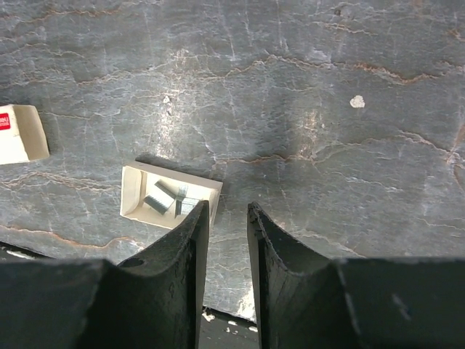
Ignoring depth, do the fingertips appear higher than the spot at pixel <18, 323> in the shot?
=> Yes.
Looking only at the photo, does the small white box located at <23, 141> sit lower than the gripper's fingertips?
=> No.
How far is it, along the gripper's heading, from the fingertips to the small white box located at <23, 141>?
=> Around 3.4cm forward.
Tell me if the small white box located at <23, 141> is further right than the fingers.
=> no
